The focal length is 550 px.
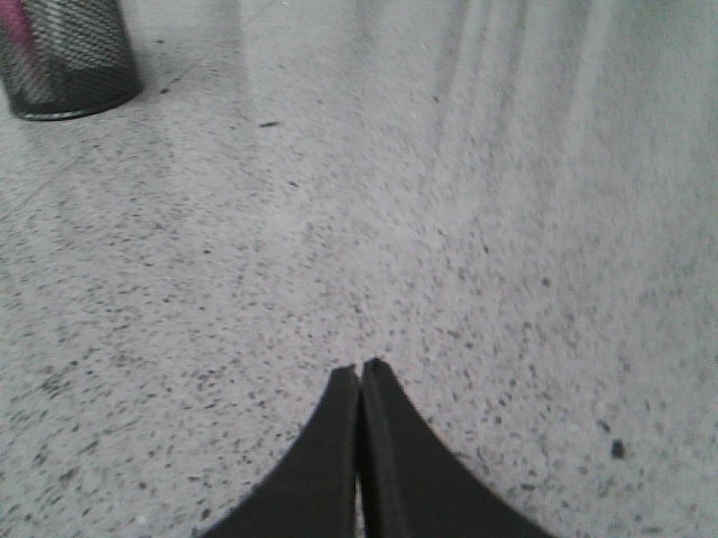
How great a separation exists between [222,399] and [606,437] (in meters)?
0.11

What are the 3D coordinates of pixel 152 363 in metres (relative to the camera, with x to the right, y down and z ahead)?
(-0.069, 0.035, 0.181)

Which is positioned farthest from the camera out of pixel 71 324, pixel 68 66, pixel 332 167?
pixel 68 66

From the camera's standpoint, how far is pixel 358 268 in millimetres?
214

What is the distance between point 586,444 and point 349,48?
352 mm

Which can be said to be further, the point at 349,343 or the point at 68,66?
the point at 68,66

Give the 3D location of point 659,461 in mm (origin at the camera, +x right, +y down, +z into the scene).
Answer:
(78, 54, 146)

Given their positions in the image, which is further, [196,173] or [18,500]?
[196,173]

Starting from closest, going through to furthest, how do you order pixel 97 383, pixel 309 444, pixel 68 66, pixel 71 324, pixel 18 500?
pixel 309 444
pixel 18 500
pixel 97 383
pixel 71 324
pixel 68 66

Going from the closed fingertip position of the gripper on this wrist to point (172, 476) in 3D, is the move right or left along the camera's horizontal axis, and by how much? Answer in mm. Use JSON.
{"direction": "left", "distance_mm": 52}

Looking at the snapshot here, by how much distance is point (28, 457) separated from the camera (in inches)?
6.12

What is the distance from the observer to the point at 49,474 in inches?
5.95

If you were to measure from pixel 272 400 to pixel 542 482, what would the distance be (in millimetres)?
79

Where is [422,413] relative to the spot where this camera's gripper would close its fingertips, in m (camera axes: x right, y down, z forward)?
(0.017, 0.014, 0.043)

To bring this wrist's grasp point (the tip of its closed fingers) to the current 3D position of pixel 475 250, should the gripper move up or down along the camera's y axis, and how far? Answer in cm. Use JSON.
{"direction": "up", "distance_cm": 3.4}

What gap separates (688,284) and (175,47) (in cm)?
40.2

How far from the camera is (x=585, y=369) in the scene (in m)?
0.17

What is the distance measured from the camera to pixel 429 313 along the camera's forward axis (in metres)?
0.19

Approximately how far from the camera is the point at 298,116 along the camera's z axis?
329 millimetres

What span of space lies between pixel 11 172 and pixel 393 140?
0.656ft

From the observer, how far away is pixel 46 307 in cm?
20.5

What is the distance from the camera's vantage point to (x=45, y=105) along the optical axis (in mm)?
334

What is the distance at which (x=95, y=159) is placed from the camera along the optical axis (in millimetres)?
295

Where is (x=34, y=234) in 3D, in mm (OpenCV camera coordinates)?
(-144, -10, 242)

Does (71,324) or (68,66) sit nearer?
(71,324)

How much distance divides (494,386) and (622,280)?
7.2 cm

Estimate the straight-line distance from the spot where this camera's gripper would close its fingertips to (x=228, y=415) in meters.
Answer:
0.06
